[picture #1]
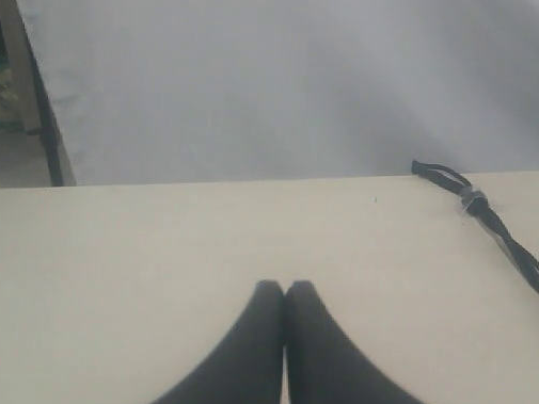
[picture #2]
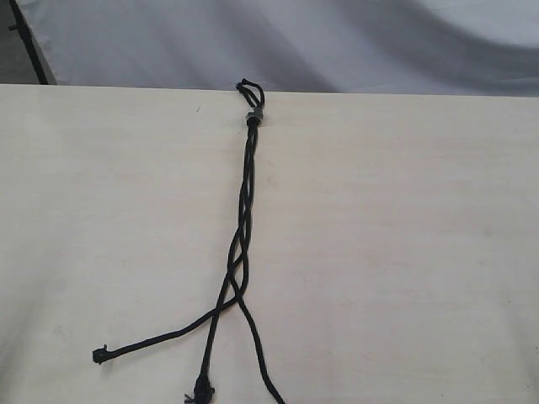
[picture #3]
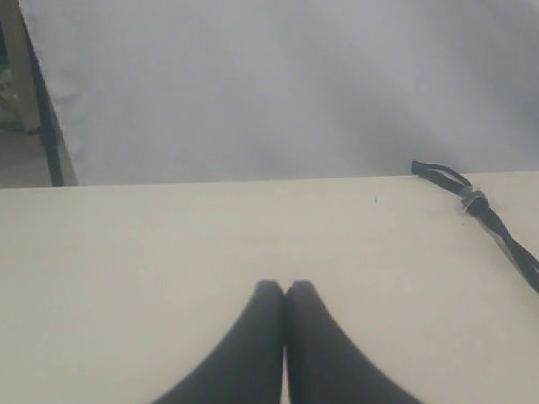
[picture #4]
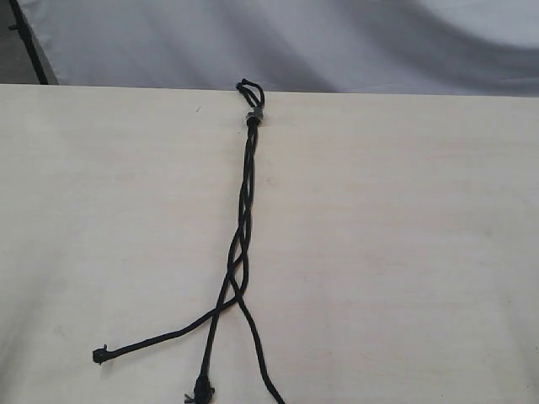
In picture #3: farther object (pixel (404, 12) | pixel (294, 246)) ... Pixel (404, 12).
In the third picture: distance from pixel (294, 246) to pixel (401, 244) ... 0.113 metres.
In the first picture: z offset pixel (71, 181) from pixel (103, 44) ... 0.204 metres.
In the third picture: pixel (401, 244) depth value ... 0.552 metres.
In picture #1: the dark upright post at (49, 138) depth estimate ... 1.147 metres.
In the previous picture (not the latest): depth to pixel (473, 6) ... 0.866 metres.
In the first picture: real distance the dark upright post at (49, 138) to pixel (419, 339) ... 0.975 metres.
